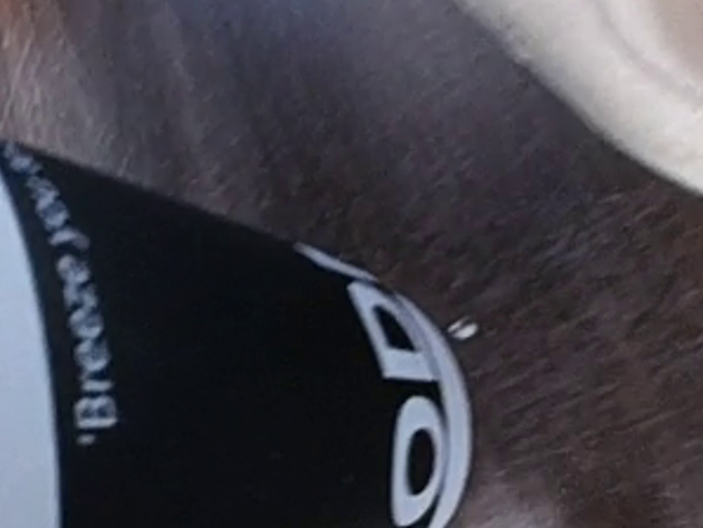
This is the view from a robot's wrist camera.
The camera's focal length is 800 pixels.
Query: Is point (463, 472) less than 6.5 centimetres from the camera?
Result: no
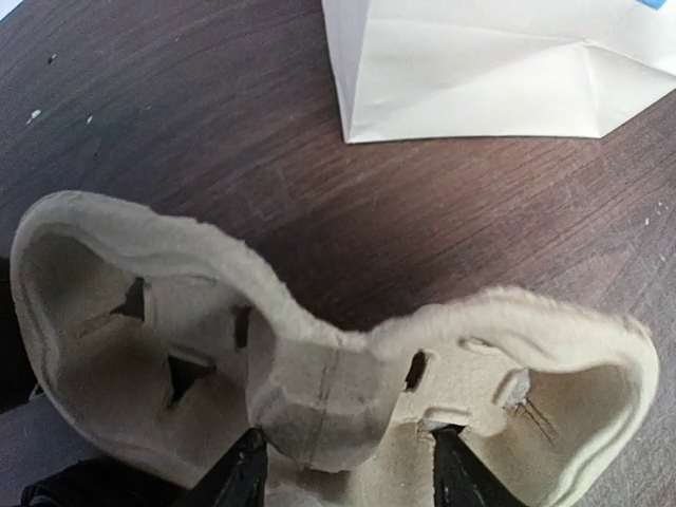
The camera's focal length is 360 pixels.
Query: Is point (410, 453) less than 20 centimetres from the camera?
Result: yes
